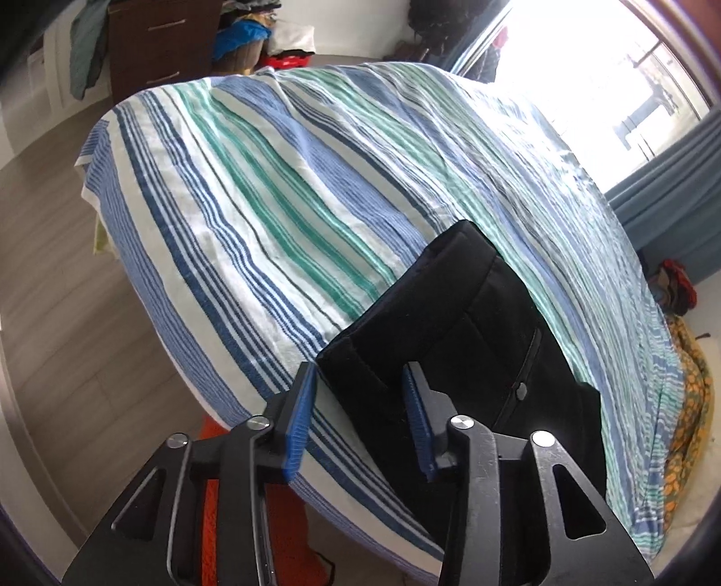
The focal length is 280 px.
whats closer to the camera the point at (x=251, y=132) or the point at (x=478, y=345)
the point at (x=478, y=345)
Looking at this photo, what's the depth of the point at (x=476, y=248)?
19.1 centimetres
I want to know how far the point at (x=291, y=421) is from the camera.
8.1 centimetres
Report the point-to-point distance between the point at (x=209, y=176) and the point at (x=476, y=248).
21.7 centimetres
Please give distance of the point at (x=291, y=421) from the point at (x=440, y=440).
4.6 centimetres
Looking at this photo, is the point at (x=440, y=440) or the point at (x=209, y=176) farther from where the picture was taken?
the point at (x=209, y=176)
